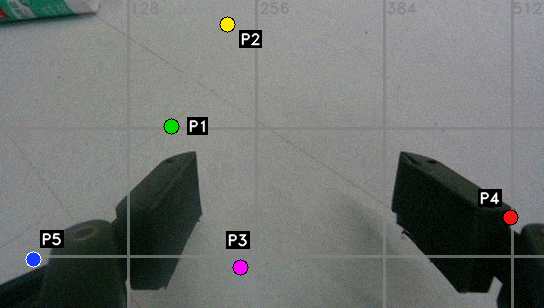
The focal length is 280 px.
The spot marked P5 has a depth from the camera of 11.4cm.
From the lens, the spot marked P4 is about 6.2cm away.
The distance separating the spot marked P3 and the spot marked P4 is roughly 8.8cm.
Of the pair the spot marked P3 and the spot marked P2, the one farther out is the spot marked P2.
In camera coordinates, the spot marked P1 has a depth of 15.1cm.
